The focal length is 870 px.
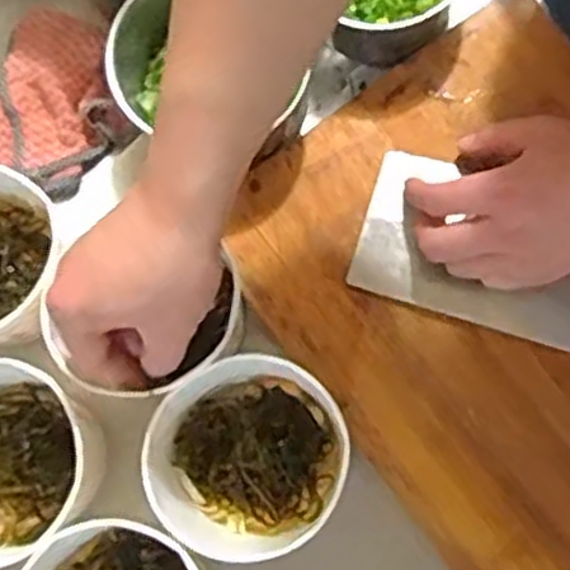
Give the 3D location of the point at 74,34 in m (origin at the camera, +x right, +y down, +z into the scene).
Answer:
(-0.151, -0.182, 0.654)

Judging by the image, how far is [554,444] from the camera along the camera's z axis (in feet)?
1.833

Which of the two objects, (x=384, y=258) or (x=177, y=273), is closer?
(x=177, y=273)

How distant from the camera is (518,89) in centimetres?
62.2

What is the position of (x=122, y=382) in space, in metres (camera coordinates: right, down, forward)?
(-0.094, 0.057, 0.528)

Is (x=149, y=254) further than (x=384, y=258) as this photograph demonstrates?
No

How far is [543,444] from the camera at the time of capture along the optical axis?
0.560 meters

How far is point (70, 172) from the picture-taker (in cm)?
65.0

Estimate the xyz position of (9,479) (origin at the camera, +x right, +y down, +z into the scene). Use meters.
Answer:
(-0.168, 0.120, 0.566)

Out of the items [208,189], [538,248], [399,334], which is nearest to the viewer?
[208,189]

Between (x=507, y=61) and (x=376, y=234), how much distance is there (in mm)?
165

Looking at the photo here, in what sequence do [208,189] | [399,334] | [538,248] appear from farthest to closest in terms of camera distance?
[399,334]
[538,248]
[208,189]

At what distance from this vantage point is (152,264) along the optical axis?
44.4cm

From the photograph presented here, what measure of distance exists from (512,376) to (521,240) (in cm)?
10.1

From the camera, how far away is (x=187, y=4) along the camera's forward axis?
383mm

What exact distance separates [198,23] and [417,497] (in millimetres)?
332

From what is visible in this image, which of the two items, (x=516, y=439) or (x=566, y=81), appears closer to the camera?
(x=516, y=439)

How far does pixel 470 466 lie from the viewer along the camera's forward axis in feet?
1.840

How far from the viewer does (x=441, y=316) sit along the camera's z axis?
0.590m

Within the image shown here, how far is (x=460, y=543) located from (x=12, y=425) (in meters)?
0.297

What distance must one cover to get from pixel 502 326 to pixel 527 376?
3.8 centimetres

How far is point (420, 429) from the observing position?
57.2cm

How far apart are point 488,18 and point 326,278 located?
23.0cm
